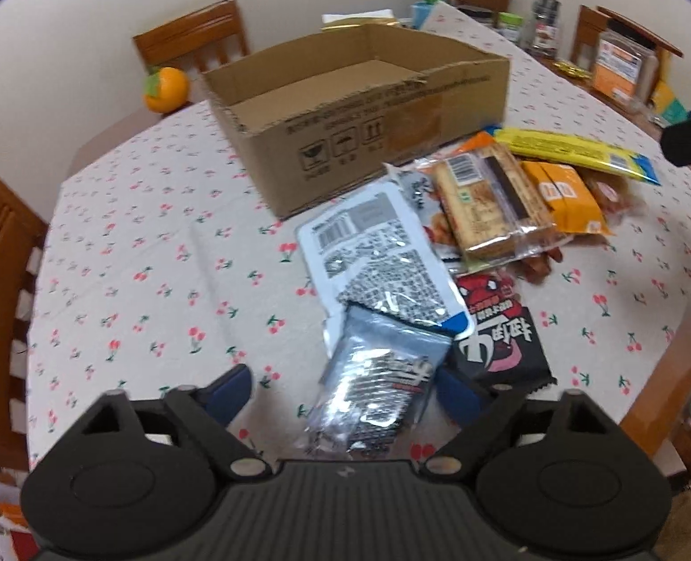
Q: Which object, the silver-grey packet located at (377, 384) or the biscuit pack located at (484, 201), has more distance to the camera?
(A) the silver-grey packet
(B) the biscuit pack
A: B
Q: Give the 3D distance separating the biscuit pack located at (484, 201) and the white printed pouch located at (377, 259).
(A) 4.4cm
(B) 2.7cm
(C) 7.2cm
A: C
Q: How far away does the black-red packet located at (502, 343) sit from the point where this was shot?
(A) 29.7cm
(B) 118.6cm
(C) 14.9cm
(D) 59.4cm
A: C
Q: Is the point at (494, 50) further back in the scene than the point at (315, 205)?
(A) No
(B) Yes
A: B
